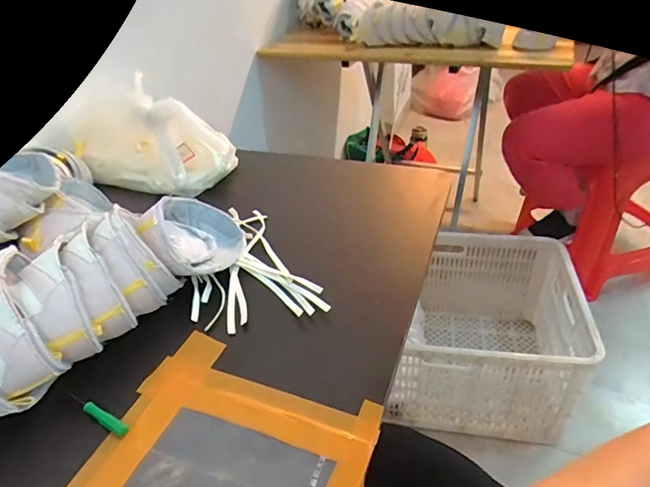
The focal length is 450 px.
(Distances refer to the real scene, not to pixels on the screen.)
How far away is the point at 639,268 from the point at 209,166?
1522 mm

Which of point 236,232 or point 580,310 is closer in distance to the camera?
point 236,232

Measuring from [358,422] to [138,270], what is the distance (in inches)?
9.73

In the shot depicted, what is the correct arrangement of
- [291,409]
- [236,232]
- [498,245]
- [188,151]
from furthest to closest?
1. [498,245]
2. [188,151]
3. [236,232]
4. [291,409]

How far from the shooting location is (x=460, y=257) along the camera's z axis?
131.4 cm

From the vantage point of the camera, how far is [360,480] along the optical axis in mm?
322

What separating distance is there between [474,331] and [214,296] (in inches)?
43.04

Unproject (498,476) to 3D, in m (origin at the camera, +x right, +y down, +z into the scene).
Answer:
(0.442, 0.596, 1.142)

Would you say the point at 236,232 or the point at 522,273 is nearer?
the point at 236,232

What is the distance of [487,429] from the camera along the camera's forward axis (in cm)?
112.0

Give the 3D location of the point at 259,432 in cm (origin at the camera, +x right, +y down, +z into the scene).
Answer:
(-5.2, 15.0, 35.5)

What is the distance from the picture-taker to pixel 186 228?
20.98 inches

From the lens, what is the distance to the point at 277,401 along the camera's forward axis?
37.7 cm

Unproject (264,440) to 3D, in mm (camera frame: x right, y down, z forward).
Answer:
(-47, 154, 351)

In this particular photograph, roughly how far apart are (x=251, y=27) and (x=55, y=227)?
3.189 feet

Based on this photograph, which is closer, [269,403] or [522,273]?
[269,403]

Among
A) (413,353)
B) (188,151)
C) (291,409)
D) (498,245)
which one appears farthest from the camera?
(498,245)

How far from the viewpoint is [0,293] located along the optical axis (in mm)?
355

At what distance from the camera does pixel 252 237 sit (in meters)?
0.556

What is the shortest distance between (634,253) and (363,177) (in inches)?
47.73

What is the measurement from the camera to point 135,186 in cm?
67.0

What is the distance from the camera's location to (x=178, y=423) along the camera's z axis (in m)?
0.368

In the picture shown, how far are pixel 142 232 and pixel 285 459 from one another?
257mm
